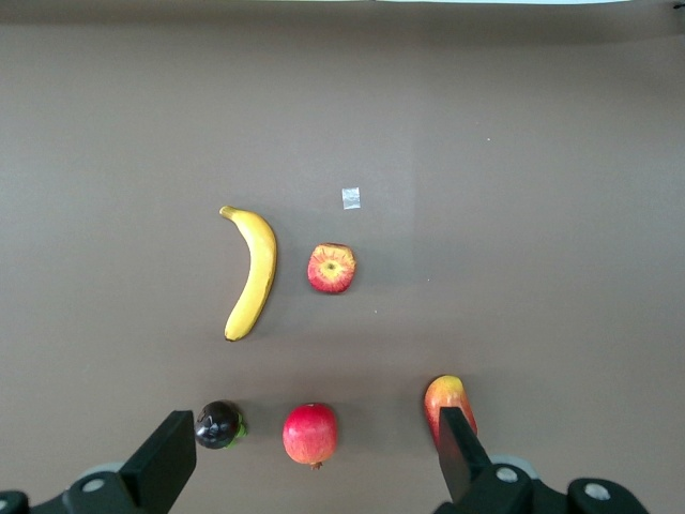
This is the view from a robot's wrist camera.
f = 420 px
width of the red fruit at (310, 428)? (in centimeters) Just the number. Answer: 7.2
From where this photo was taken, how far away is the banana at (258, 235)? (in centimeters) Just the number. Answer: 57.3
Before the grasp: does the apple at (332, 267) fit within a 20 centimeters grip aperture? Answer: yes
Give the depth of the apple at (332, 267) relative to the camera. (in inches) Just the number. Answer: 21.5
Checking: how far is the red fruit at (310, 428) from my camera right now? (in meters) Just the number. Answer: 0.551
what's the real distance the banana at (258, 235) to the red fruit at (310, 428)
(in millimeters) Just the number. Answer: 271
